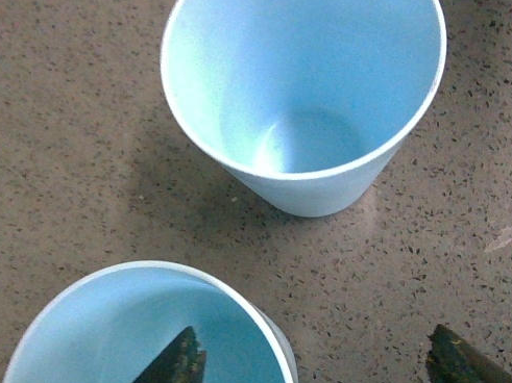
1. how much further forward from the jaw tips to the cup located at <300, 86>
111 millimetres
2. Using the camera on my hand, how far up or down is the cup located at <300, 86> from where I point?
up by 39 millimetres
